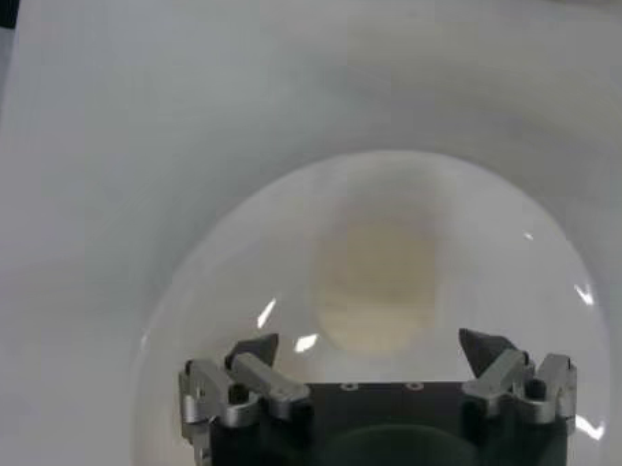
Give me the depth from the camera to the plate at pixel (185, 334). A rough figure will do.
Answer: roughly 0.26 m
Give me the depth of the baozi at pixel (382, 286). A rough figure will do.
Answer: roughly 0.28 m
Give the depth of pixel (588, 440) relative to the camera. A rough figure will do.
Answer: roughly 0.31 m
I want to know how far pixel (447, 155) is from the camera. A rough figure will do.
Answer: roughly 0.29 m
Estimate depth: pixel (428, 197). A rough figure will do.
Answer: roughly 0.28 m
